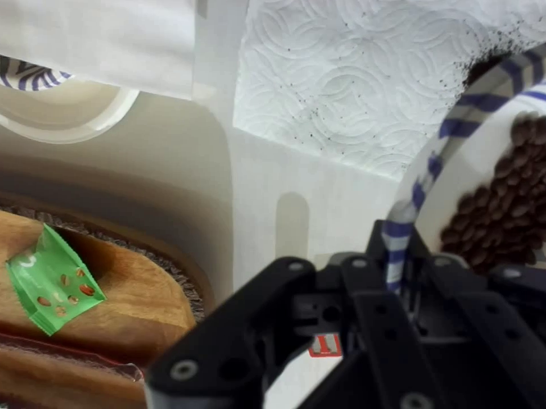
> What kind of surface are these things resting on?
A smooth, whitish surface
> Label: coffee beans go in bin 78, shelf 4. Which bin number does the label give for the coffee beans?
The label says the coffee beans go in bin 78.
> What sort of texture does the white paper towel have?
It is embossed with curving, swirl-like lines.
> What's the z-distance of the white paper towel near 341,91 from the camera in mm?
About 306mm.
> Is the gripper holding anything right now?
Yes, it is gripping the blue-and-white striped rim of a dish.
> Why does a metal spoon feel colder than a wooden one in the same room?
Metal conducts heat away from your hand faster than wood does.
